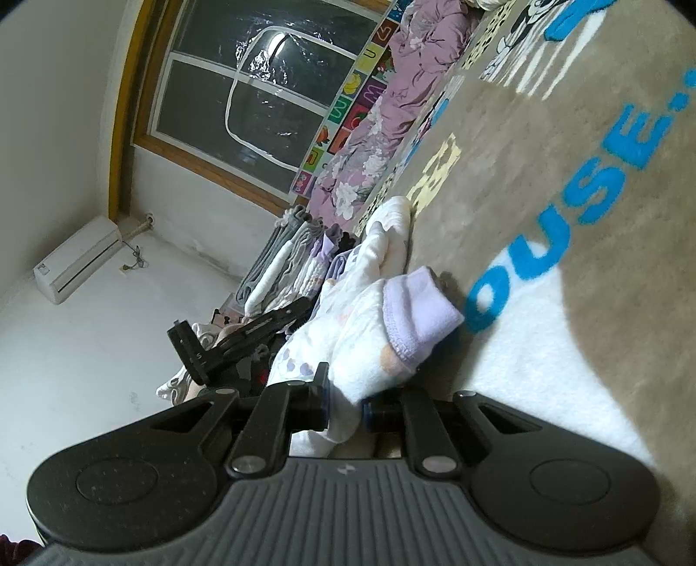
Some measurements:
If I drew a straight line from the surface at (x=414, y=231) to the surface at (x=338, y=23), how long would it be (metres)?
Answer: 1.73 meters
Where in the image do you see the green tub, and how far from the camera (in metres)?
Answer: no green tub in view
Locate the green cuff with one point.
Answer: no green cuff in view
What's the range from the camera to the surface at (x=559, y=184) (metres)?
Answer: 0.10 meters
